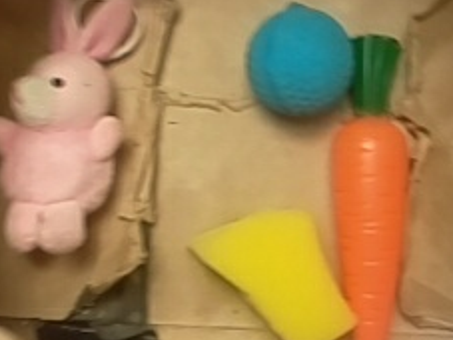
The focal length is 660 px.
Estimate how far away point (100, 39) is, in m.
0.260
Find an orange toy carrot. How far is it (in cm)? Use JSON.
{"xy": [372, 217], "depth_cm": 24.0}
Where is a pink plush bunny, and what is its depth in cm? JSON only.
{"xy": [60, 151], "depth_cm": 24.1}
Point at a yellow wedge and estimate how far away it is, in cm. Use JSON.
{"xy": [278, 281], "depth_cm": 23.6}
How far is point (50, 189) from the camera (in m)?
0.241
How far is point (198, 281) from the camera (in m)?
0.263
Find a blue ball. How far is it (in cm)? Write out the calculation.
Location: (300, 57)
Opposite edges: (301, 5), (301, 117)
Size in the image = 117 - 5 = 112 px
Real size ~ 4.0 cm
Distance from the camera = focal length * real size / size in the image = 660 * 4.0 / 112 = 23.6 cm
